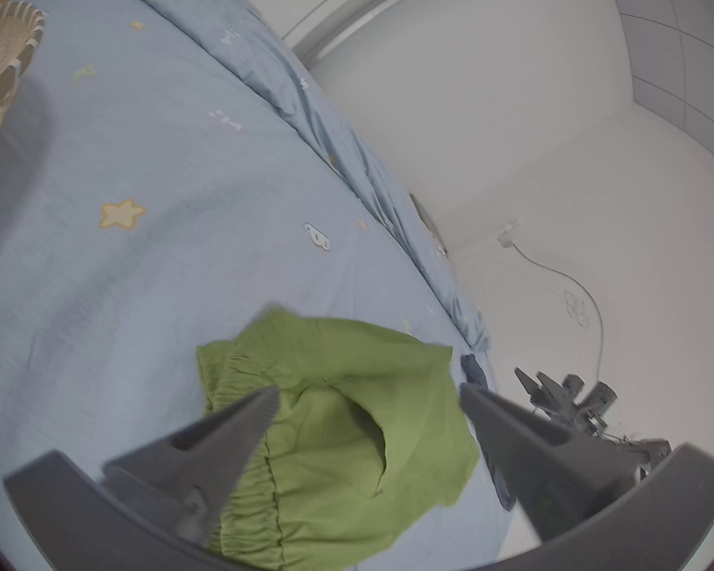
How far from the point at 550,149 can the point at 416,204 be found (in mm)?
1329

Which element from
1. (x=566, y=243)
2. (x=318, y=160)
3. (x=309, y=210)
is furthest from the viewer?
(x=566, y=243)

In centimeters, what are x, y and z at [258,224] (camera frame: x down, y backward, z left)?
(-6.6, -23.3, 10.8)

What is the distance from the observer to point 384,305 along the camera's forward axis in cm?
39.5

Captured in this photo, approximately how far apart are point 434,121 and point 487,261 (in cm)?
102.1

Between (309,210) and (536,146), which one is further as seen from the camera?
(536,146)

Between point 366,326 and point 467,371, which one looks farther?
point 467,371

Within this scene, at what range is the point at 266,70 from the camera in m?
0.353

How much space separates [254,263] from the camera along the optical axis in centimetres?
20.7

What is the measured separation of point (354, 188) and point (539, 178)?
1.702 m

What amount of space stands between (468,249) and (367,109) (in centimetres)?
118.7

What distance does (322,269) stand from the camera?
0.961 feet

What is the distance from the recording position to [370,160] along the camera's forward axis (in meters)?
0.550

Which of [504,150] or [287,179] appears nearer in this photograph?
[287,179]

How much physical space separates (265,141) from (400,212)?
1.330 ft

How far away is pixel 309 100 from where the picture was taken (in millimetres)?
427

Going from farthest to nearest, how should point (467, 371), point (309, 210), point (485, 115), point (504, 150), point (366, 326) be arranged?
point (504, 150), point (485, 115), point (467, 371), point (309, 210), point (366, 326)

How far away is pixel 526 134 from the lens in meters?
1.277

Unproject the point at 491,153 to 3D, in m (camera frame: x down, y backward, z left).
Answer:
(-1.020, -1.443, -1.046)

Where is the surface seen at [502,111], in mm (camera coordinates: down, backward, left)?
(-1222, -1176, -1033)

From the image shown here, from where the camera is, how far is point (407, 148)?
143.3cm

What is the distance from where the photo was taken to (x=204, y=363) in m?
0.126

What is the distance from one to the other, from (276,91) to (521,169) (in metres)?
1.968
